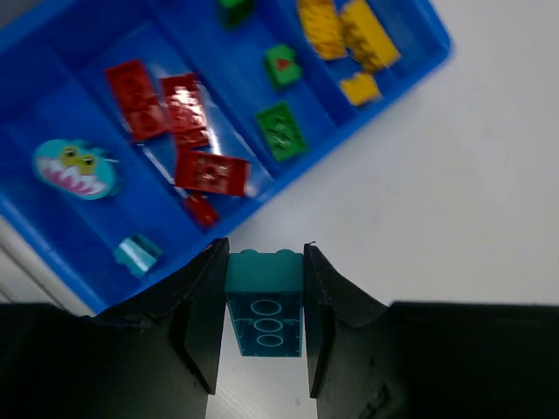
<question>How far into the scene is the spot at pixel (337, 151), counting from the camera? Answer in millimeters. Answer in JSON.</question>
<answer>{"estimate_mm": 352}</answer>
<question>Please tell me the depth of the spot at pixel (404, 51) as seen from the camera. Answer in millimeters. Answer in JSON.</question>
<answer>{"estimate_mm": 310}</answer>
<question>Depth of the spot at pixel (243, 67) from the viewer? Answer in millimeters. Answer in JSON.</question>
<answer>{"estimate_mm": 326}</answer>
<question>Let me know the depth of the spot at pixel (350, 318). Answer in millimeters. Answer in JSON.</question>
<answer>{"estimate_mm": 70}</answer>
